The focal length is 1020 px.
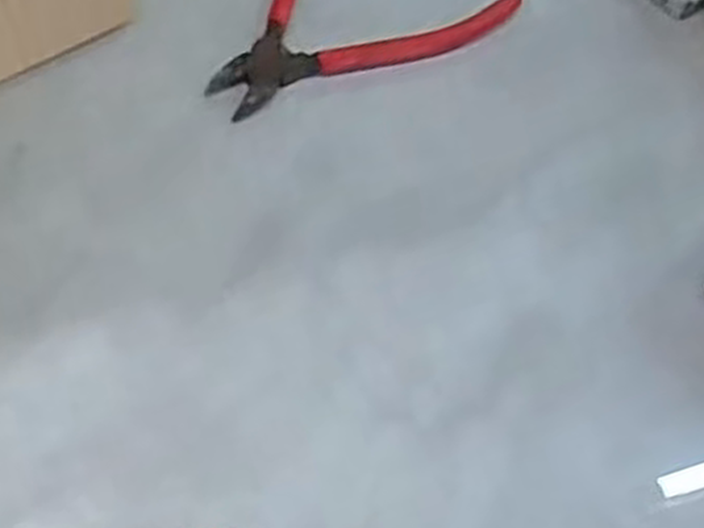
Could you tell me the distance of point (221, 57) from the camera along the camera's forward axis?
453mm

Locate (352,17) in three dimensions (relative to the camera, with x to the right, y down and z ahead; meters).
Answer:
(-0.001, -0.115, 0.479)

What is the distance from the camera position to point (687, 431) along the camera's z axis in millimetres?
430

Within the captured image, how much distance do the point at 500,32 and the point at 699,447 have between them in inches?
7.95

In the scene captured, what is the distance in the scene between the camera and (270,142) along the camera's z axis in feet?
1.457

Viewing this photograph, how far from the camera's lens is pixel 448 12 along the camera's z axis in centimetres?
48.3

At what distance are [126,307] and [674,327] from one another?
0.746ft

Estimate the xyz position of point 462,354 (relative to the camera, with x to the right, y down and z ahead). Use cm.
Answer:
(4.3, 3.7, 42.5)

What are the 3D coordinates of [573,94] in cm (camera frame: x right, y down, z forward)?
(9.9, -7.8, 48.5)

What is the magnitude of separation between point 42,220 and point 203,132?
0.080 meters

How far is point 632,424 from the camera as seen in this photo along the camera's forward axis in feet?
1.397

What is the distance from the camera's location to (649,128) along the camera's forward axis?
48.1 centimetres

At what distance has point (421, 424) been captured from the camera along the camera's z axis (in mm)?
407

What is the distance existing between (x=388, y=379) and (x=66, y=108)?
182 mm

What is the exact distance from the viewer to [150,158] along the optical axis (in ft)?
1.416

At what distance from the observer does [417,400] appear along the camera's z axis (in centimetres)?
41.1
